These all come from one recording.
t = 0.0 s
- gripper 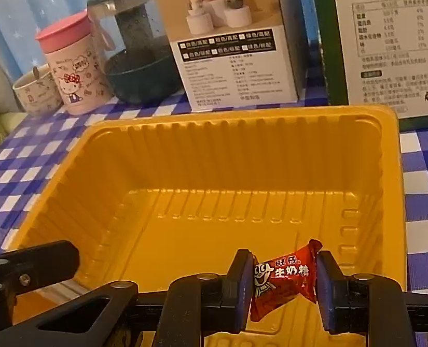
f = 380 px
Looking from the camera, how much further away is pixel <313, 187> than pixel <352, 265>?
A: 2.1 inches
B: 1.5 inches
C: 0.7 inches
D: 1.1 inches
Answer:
A: 2.1 inches
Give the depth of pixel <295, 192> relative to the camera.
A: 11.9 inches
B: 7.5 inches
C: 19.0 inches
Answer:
A: 11.9 inches
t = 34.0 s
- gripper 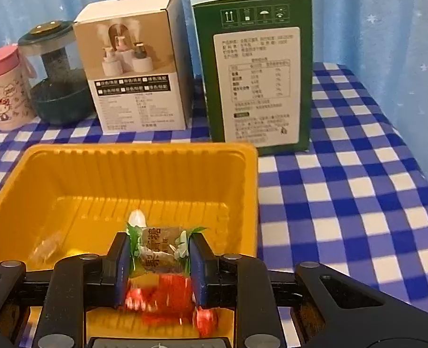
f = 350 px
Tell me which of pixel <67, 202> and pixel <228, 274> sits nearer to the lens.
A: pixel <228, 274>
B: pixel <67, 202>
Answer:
A: pixel <228, 274>
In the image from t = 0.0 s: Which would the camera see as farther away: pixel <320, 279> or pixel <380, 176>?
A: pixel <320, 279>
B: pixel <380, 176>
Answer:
B: pixel <380, 176>
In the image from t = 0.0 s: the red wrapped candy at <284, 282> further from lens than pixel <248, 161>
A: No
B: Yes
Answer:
A: No
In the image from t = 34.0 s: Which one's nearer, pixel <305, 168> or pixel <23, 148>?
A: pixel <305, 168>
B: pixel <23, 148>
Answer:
A: pixel <305, 168>
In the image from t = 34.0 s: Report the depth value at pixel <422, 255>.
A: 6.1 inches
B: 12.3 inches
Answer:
B: 12.3 inches
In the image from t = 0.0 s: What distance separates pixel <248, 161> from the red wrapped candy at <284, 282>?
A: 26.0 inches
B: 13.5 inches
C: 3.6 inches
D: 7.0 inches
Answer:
D: 7.0 inches
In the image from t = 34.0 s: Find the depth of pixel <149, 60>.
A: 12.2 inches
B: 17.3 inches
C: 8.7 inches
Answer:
B: 17.3 inches
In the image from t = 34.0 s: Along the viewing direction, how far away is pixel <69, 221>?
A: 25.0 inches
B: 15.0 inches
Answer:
B: 15.0 inches
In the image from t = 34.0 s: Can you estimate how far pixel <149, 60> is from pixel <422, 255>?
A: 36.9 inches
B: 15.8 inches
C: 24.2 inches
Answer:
B: 15.8 inches
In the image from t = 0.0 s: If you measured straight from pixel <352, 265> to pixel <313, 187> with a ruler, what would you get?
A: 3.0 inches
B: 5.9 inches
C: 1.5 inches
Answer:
A: 3.0 inches
